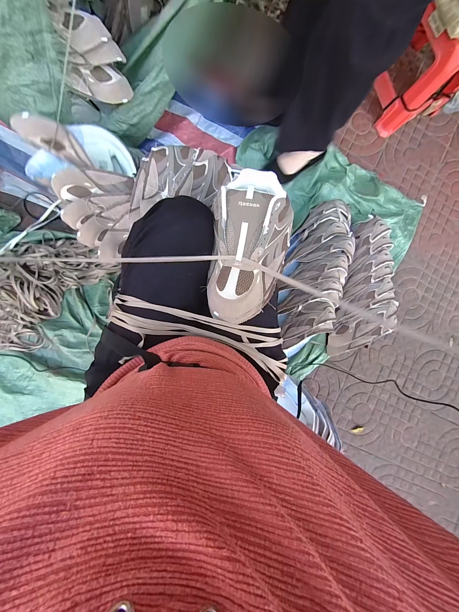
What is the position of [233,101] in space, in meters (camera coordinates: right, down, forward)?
(0.012, -0.655, 0.772)

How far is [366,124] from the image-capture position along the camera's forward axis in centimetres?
89.2

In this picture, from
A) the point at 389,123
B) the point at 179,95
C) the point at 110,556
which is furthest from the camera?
the point at 389,123

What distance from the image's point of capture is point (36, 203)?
28.62 inches

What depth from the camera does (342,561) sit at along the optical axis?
154 millimetres

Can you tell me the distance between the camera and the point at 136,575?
12.3 centimetres

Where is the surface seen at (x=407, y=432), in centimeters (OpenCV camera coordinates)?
(71.7, 51.0, 97.0)

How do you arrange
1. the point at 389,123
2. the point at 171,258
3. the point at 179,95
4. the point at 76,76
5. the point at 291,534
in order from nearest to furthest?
the point at 291,534
the point at 171,258
the point at 76,76
the point at 179,95
the point at 389,123

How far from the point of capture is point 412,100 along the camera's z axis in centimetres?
77.3

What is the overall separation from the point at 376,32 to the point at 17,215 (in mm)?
938

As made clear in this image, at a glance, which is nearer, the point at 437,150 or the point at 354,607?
the point at 354,607

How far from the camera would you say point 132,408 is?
203 mm

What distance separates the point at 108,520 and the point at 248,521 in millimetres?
87

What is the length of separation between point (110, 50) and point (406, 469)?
159.4cm

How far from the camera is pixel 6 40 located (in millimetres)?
455

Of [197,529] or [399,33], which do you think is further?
[399,33]

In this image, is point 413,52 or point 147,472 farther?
point 413,52

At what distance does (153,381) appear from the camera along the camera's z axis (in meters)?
0.27

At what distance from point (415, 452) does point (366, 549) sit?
1129mm

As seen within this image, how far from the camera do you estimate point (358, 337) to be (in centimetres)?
77.5

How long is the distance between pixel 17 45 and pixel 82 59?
0.11 metres

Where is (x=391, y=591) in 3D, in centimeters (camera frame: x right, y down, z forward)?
(9.8, 17.2, 14.6)

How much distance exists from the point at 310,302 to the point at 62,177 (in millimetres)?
706
